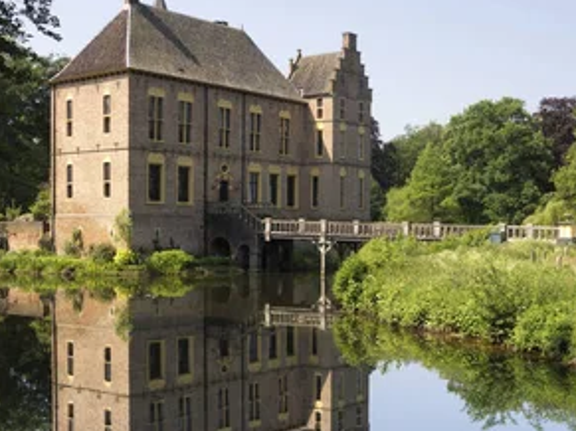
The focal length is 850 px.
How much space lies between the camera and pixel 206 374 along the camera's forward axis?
13844 millimetres

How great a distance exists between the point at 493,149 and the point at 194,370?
36294 mm

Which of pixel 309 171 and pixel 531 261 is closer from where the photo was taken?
pixel 531 261

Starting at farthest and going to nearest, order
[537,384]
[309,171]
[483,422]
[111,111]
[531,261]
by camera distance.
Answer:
[309,171]
[111,111]
[531,261]
[537,384]
[483,422]

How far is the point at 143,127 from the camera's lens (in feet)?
111

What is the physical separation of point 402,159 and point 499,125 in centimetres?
2324

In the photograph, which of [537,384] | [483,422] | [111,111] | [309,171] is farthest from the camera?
[309,171]

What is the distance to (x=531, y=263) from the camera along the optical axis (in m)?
19.0

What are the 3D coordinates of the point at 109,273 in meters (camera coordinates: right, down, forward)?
(-6.66, 2.20, 32.11)

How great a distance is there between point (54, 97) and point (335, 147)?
516 inches

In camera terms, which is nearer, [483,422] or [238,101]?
[483,422]

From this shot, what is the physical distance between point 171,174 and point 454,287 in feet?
60.8

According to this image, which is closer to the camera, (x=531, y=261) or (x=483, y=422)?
(x=483, y=422)

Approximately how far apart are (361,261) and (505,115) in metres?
27.3

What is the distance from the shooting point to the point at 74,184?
35.7 m

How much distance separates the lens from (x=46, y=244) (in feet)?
120

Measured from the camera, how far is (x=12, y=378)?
44.7 ft

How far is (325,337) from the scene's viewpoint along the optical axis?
60.1 feet

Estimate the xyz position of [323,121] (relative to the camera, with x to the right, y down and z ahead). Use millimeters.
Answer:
(1749, -4540, 41363)

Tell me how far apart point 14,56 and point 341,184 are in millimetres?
34413

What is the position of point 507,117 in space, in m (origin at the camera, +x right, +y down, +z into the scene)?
(12.56, -5.59, 48.21)

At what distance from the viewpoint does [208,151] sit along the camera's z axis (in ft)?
120

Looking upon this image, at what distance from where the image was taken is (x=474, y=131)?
47804mm
